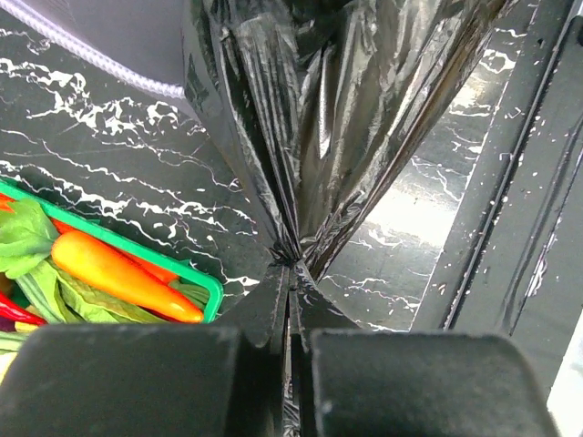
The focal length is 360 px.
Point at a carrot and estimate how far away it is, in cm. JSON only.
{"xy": [79, 254], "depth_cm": 36.6}
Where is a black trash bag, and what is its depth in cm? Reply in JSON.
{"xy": [316, 96], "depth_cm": 11.5}
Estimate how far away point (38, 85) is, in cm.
45.9
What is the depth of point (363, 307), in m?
0.412
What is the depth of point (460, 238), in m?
0.408
